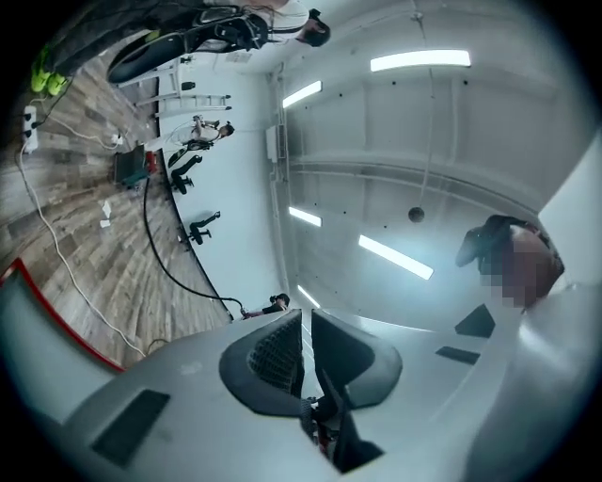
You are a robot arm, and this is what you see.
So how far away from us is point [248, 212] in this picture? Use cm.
408.7 centimeters.
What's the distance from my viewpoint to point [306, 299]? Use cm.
569.9 centimeters.
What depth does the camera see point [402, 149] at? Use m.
1.756 meters.
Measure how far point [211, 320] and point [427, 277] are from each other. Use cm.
404.8 centimeters.
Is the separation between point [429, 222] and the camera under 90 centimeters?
No.
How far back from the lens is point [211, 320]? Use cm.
255.1 centimeters.
